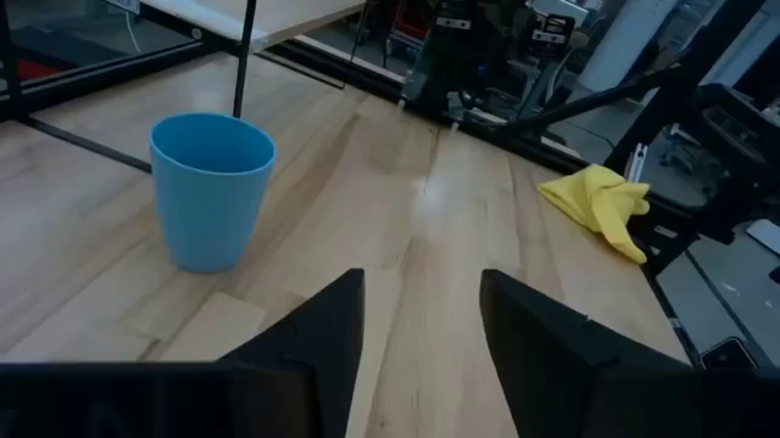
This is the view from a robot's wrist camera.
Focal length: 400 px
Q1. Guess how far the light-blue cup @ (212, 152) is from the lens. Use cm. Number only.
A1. 29.6

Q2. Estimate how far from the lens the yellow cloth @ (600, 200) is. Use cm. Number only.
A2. 59.4

